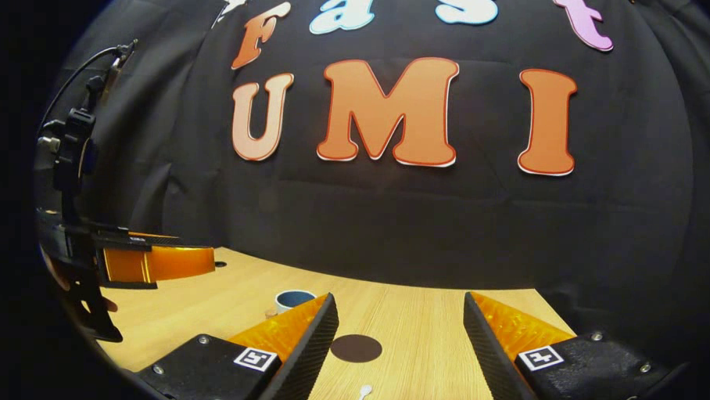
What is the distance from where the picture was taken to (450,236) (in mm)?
599

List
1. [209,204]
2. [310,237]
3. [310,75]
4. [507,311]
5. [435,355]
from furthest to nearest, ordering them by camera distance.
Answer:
[209,204], [310,237], [310,75], [435,355], [507,311]

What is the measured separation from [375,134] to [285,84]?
0.367m

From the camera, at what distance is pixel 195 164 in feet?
2.846

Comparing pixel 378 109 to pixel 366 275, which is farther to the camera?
pixel 366 275

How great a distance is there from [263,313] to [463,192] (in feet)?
1.885

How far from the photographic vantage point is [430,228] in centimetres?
61.6

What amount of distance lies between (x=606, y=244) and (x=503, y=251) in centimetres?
32.5

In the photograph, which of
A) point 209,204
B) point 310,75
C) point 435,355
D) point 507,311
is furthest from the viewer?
point 209,204

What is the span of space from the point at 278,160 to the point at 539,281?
34.61 inches

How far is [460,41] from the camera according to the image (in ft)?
1.546

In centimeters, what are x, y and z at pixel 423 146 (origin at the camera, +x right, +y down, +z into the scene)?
(16.0, -14.4, 56.5)

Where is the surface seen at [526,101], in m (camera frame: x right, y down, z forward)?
(0.392, -0.264, 0.440)

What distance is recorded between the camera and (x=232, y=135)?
0.836m

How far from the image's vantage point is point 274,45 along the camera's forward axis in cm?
69.0

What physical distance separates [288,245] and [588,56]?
1132 mm

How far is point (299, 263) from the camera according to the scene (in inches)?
32.06

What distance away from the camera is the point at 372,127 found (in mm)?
605

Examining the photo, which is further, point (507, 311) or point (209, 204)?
point (209, 204)

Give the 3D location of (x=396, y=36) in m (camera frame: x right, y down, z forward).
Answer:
(0.088, -0.499, 0.533)

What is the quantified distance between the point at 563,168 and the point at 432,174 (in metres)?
0.331

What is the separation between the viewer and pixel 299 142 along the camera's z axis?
0.713m

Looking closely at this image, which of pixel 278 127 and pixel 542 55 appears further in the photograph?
pixel 278 127
